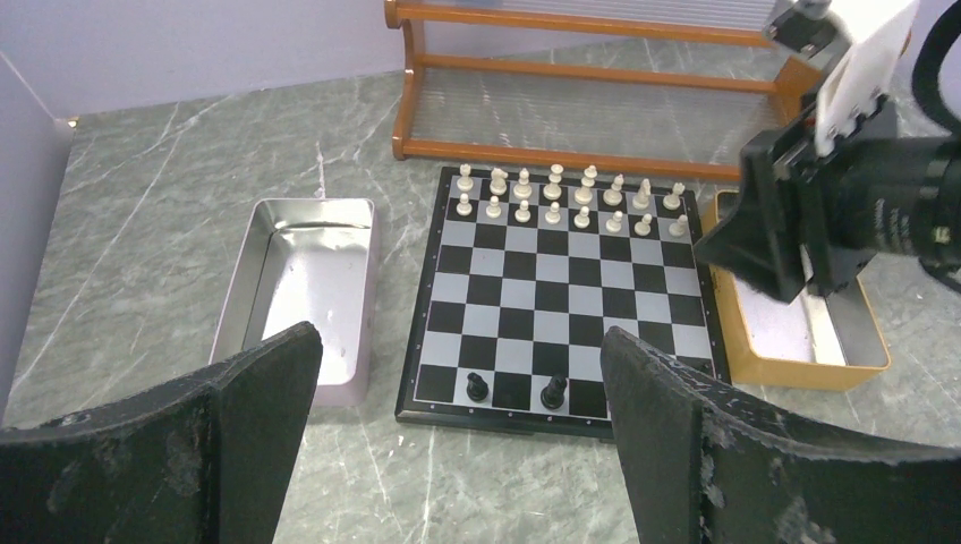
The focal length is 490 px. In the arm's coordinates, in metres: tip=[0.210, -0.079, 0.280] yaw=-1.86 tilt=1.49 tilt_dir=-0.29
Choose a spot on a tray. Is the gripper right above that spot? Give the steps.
Tray: pixel (305, 271)
Where the gripper would land: (454, 500)
Gap right in the image ≈ -0.156 m
Gap up in the image ≈ 0.207 m
Image right, in the arm's axes = (cos(yaw), sin(yaw)) = (cos(-1.86), sin(-1.86)) = (-0.285, -0.958)
Image up, in the arm's axes = (-sin(yaw), cos(yaw)) = (0.958, -0.285)
Move = gap right · image right + gap up · image up = -0.156 · (-0.285, -0.958) + 0.207 · (0.958, -0.285) = (0.243, 0.090) m
New position = tip + move = (0.210, -0.079) + (0.243, 0.090) = (0.453, 0.011) m
Distance to move = √(0.243² + 0.090²) = 0.259 m
Lined up (within 0.02 m)? 0.259 ≥ 0.02, so no
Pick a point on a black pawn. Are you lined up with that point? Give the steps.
Black pawn: pixel (552, 393)
Where the gripper would land: (454, 500)
Gap right in the image ≈ 0.076 m
Gap up in the image ≈ 0.076 m
Image right, in the arm's axes = (cos(yaw), sin(yaw)) = (cos(-1.86), sin(-1.86)) = (-0.285, -0.958)
Image up, in the arm's axes = (-sin(yaw), cos(yaw)) = (0.958, -0.285)
Move = gap right · image right + gap up · image up = 0.076 · (-0.285, -0.958) + 0.076 · (0.958, -0.285) = (0.051, -0.094) m
New position = tip + move = (0.210, -0.079) + (0.051, -0.094) = (0.261, -0.173) m
Distance to move = √(0.051² + (-0.094)²) = 0.107 m
Lined up (within 0.02 m)? 0.107 ≥ 0.02, so no
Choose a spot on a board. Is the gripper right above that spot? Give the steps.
Board: pixel (532, 283)
Where the gripper would land: (454, 500)
Gap right in the image ≈ 0.066 m
Gap up in the image ≈ 0.188 m
Image right, in the arm's axes = (cos(yaw), sin(yaw)) = (cos(-1.86), sin(-1.86)) = (-0.285, -0.958)
Image up, in the arm's axes = (-sin(yaw), cos(yaw)) = (0.958, -0.285)
Move = gap right · image right + gap up · image up = 0.066 · (-0.285, -0.958) + 0.188 · (0.958, -0.285) = (0.161, -0.117) m
New position = tip + move = (0.210, -0.079) + (0.161, -0.117) = (0.371, -0.196) m
Distance to move = √(0.161² + (-0.117)²) = 0.199 m
Lined up (within 0.02 m)? 0.199 ≥ 0.02, so no
